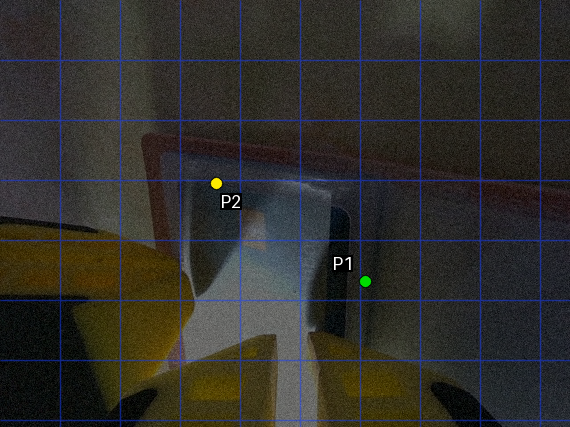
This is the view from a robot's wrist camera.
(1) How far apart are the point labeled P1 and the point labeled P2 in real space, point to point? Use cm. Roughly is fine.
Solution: 5cm.
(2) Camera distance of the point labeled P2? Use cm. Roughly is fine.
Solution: 10cm.
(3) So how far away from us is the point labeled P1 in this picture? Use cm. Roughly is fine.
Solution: 9cm.
